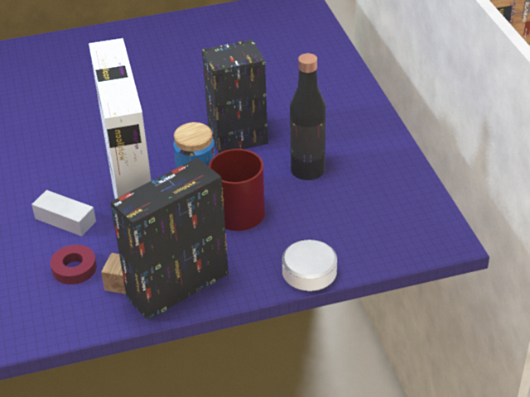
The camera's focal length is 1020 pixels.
line length the bottle seen at (307, 123) to the mug seen at (243, 194) (m) = 0.17
camera proximity the bottle seen at (307, 123) vs the point at (137, 79) = bottle seen at (307, 123)
camera-to-box seen at (236, 95) distance (m) = 1.76
camera range to the point at (209, 218) (m) = 1.51
the mug seen at (243, 194) z distance from camera (m) = 1.63
